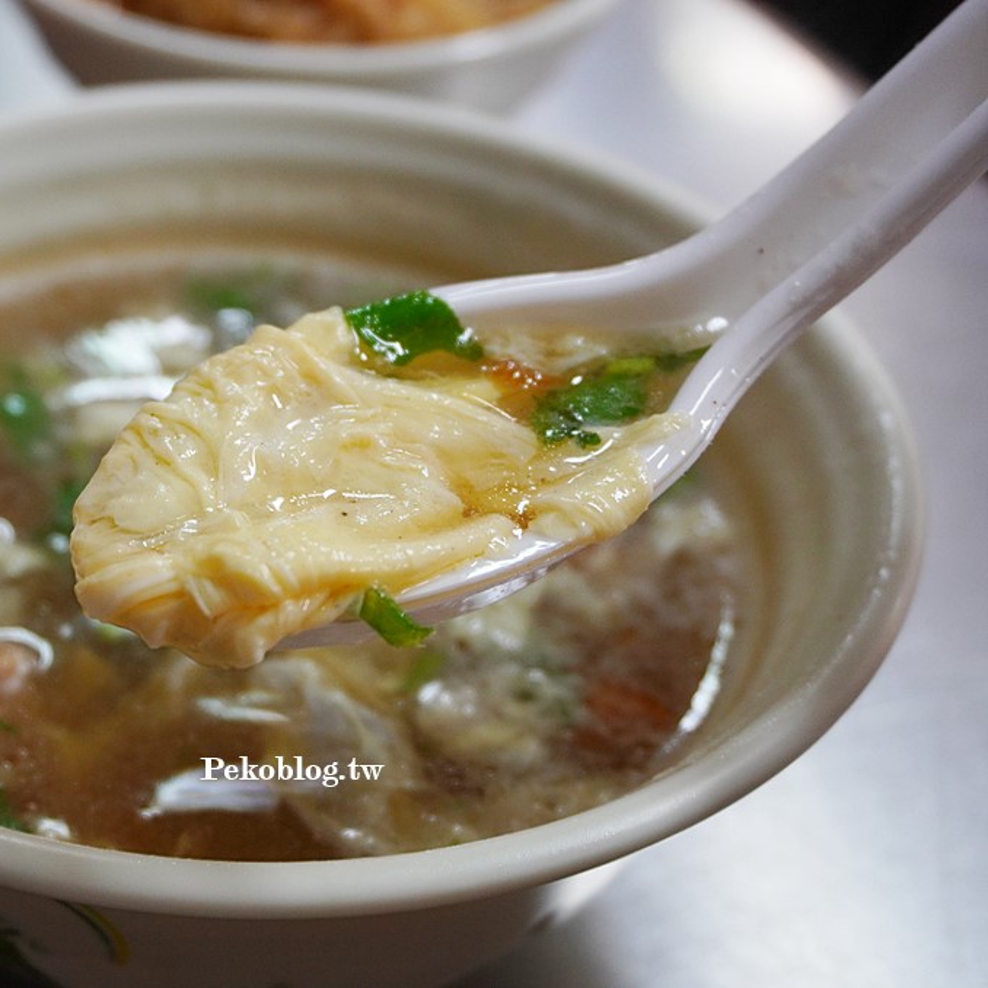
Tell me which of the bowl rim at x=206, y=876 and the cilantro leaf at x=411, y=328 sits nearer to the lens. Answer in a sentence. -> Between the bowl rim at x=206, y=876 and the cilantro leaf at x=411, y=328, the one that comes first in depth is the bowl rim.
